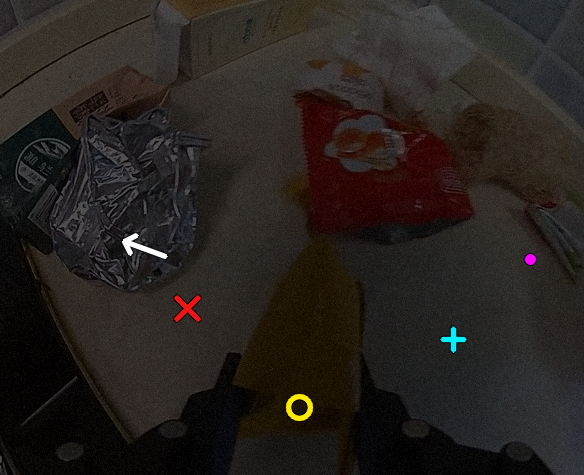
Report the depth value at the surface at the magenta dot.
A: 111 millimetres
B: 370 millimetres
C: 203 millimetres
C
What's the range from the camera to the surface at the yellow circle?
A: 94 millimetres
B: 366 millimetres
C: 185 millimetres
A
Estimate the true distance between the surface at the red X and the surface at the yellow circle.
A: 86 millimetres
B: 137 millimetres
A
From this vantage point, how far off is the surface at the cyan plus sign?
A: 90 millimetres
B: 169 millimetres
B
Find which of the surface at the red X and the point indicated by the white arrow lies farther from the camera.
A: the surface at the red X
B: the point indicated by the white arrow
A
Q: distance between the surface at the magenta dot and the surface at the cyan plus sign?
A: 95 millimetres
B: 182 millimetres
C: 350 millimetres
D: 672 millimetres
A
